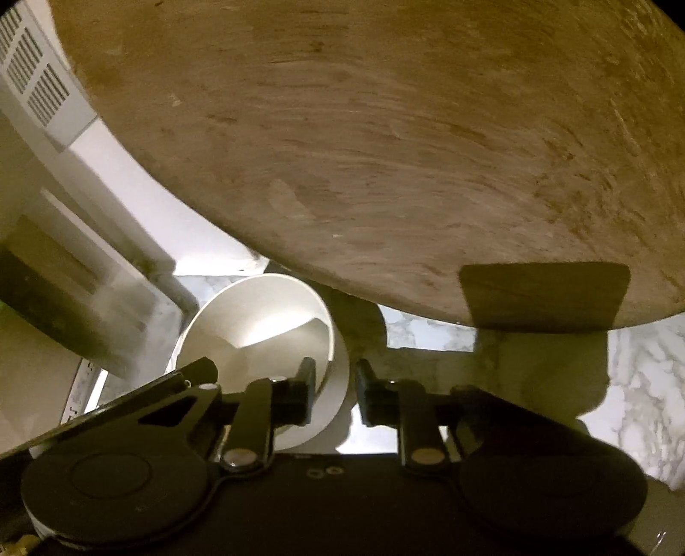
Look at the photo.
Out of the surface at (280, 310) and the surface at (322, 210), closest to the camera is the surface at (322, 210).
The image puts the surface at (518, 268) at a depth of 0.130 metres.
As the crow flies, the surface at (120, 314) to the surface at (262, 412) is 0.232 metres.
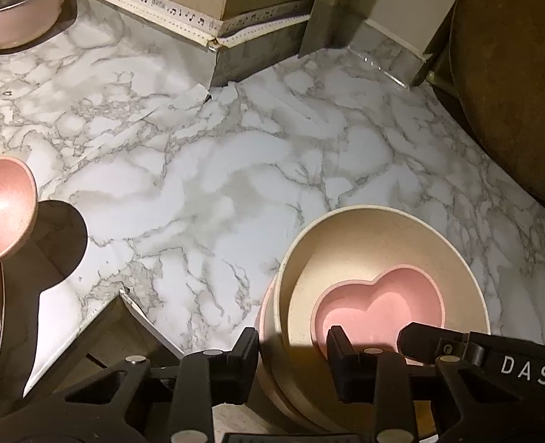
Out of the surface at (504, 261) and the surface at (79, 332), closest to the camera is the surface at (79, 332).
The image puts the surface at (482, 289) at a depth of 0.294 metres.
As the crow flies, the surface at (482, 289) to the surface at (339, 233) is 0.210 metres.
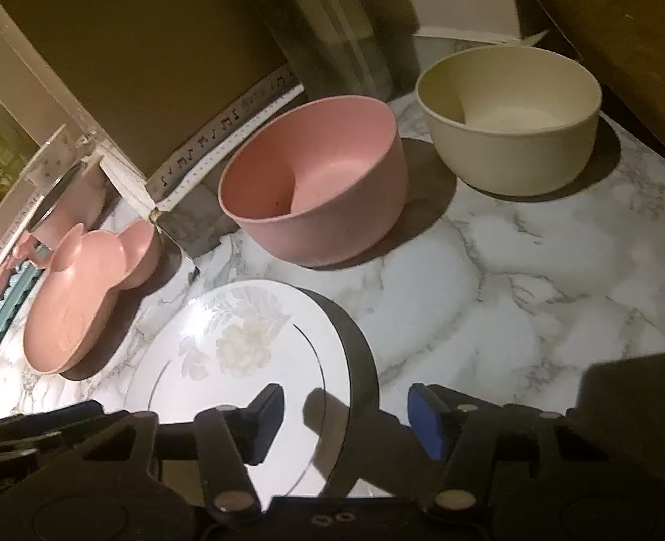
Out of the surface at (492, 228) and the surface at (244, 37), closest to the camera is the surface at (492, 228).
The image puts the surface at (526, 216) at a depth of 0.195 metres.
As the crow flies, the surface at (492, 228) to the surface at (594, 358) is 0.092 metres.
